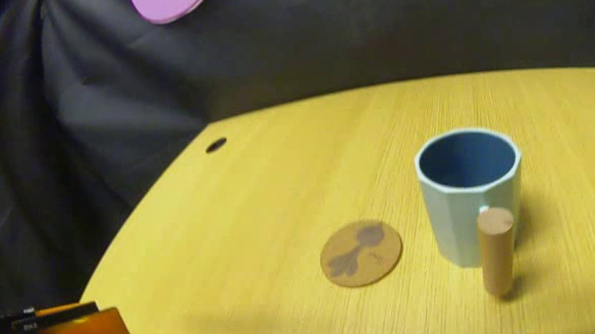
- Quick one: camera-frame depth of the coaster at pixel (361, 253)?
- Roughly 29.3 cm from the viewpoint.
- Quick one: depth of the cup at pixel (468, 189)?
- Roughly 17.8 cm from the viewpoint.
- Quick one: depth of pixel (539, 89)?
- Roughly 42.6 cm from the viewpoint.
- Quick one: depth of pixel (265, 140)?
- Roughly 62.7 cm from the viewpoint.
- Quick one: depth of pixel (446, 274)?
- Roughly 23.4 cm from the viewpoint.
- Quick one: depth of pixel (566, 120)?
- Roughly 32.9 cm from the viewpoint.
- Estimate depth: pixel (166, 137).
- Roughly 82.6 cm.
